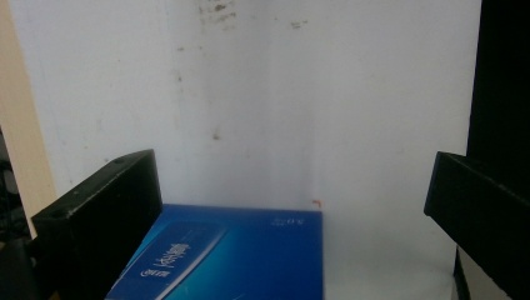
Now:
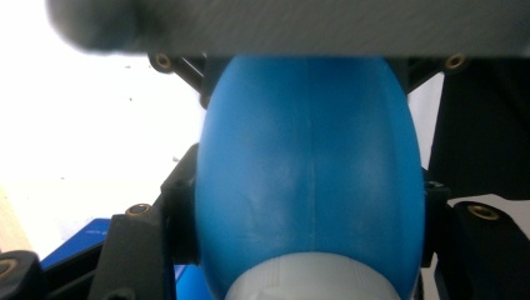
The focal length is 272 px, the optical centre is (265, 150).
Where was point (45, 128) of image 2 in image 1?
[98, 109]
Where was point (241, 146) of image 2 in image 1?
out of view
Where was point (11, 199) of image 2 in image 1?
[55, 183]
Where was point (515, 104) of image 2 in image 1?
out of view
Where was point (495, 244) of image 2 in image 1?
out of view
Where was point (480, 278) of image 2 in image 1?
on the gripper
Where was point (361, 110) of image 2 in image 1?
out of view
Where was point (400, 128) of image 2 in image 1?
out of view
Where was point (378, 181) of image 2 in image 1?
out of view
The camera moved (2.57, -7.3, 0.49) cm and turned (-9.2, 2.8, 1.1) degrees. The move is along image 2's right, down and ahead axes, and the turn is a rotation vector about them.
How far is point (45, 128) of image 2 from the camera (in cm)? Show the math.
In image 1: (98, 109)
Lens distortion: small
Corrected for the turn = (98, 109) rotated by (9.2, -2.8, -1.1) degrees = (71, 64)
Shift in y = 64 - 128 = -64 px
Pixels from centre = 64 - 150 = -86 px
Depth = (focal length * move down - pixels from centre * move ahead) / shift = (272 * (-7.3) - (-86) * 0.49) / (-64) = (-1985.6 - (-42.14)) / (-64) = -1943.46 / (-64) = 30.4 cm
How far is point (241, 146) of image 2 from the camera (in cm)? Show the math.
In image 1: out of view, so can't triangulate
Depth by eye: about 6.4 cm
